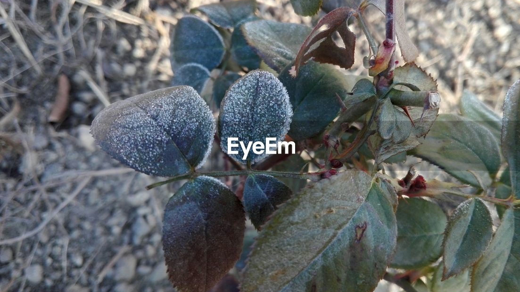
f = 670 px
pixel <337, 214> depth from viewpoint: 16 cm
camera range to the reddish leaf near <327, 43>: 19 cm
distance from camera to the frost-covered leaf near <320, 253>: 16 cm
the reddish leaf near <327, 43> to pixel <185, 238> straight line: 7 cm
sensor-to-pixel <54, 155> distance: 29 cm
